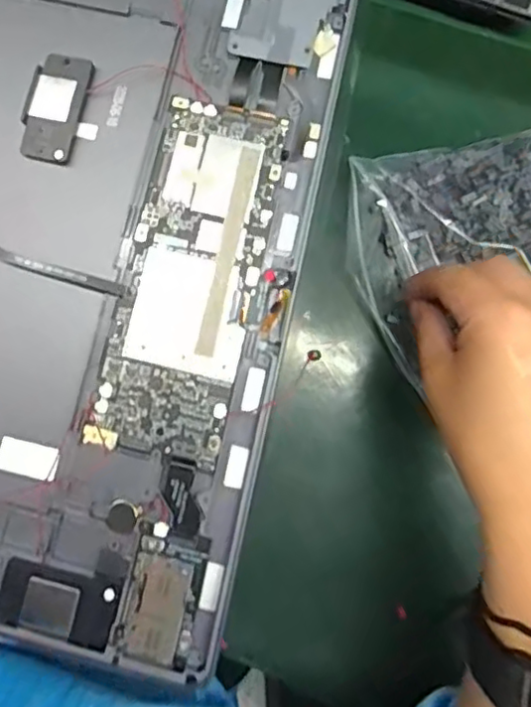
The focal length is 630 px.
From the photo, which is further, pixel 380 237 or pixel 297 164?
pixel 380 237

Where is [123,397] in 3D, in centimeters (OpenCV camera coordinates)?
(-4.8, 1.4, 21.6)

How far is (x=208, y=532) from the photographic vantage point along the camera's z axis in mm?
217

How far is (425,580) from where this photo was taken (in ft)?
1.225

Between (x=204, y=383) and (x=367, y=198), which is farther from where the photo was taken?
(x=367, y=198)

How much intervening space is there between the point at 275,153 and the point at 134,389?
95mm

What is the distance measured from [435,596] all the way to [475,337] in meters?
0.158

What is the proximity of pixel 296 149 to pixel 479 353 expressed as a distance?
0.120 meters

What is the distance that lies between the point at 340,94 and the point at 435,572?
26.4 cm

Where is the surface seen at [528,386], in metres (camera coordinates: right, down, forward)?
(0.103, 0.011, 0.267)

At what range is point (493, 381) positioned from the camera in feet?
0.895

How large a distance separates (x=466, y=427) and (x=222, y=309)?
123 mm

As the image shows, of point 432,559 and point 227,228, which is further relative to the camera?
point 432,559

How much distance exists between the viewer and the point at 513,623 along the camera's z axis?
26.9cm

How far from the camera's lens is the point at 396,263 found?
0.380 metres

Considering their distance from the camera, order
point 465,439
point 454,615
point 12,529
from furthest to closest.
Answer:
point 454,615 > point 465,439 > point 12,529

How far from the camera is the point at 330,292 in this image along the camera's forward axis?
397 millimetres

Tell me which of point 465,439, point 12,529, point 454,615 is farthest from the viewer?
point 454,615

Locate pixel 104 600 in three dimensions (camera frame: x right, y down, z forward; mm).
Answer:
(-51, 75, 214)

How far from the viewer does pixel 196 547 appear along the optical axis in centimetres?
21.6

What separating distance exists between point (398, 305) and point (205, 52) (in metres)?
0.208

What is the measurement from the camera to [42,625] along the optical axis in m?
0.213

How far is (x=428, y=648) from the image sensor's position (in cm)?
36.0
